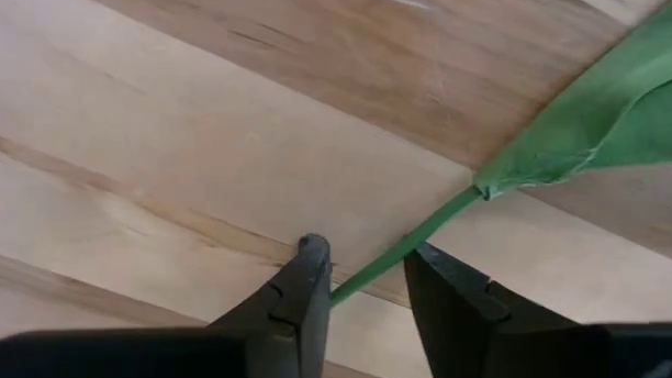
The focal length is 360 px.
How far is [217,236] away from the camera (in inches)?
4.10

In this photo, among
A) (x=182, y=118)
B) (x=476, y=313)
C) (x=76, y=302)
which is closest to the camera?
(x=476, y=313)

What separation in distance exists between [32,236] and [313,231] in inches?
3.39

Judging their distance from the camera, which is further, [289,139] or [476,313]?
[289,139]

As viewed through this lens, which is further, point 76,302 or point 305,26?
point 76,302

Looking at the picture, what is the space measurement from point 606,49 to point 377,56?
51 mm

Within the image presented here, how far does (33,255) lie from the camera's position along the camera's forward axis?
0.363ft

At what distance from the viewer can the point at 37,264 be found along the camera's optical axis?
0.368ft

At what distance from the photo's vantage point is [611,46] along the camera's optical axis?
0.251 feet

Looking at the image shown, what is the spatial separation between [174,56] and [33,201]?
6.3 cm

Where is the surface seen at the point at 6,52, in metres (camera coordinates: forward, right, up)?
(0.083, -0.077, 0.032)

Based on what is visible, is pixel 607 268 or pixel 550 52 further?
pixel 607 268

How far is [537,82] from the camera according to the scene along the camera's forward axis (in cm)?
8.1

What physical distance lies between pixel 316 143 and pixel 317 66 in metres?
0.019

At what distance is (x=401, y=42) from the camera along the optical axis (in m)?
0.078

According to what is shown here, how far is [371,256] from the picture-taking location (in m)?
0.105

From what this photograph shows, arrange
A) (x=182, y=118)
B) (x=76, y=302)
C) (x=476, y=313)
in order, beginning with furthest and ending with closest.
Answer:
(x=76, y=302)
(x=182, y=118)
(x=476, y=313)

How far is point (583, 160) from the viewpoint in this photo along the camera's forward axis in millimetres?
78

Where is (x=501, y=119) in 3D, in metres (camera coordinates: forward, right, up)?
(0.085, 0.040, 0.017)

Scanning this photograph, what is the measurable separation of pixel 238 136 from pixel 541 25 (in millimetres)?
74

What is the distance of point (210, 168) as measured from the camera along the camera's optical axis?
9.4 centimetres

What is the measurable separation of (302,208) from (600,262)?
8.9 cm

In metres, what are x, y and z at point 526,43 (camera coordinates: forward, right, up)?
(0.077, 0.042, 0.032)
